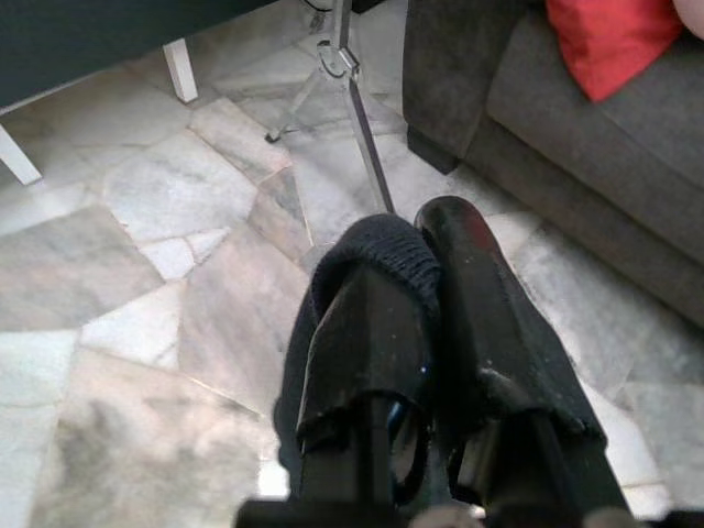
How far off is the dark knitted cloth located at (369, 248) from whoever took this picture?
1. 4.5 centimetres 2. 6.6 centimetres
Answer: 2
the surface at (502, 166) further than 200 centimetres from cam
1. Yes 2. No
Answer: 2
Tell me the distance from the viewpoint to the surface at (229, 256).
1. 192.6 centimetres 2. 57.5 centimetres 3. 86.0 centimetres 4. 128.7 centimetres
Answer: 3
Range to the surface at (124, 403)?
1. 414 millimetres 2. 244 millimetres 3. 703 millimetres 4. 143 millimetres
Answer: 3
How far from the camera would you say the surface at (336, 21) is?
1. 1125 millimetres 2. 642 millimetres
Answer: 2
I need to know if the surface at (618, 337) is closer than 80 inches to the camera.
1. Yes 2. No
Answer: 1
